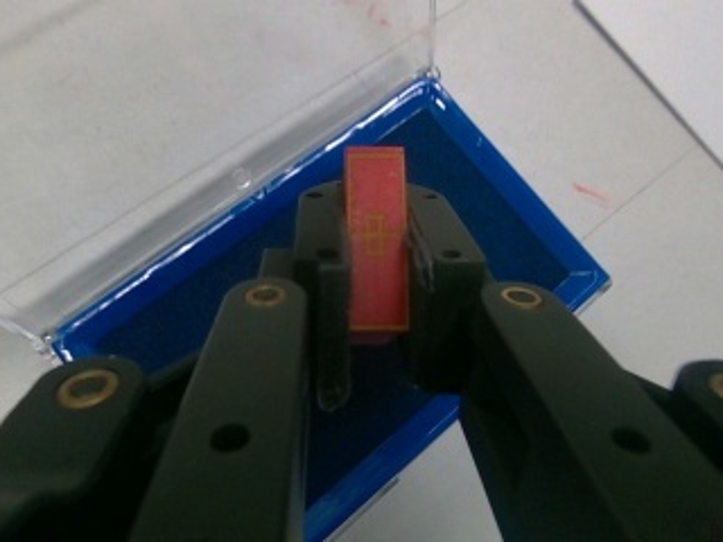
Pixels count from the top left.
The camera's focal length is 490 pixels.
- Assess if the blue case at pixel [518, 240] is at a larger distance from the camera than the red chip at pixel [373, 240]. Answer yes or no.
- Yes.
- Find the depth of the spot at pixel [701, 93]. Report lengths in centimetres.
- Around 18.5 cm.
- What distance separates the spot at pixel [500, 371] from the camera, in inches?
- Depth: 2.9 in.
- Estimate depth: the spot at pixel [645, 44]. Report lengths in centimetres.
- About 18.7 cm.
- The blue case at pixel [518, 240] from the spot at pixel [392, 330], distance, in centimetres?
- approx 6.4 cm
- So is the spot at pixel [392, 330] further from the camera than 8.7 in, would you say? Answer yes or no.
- No.
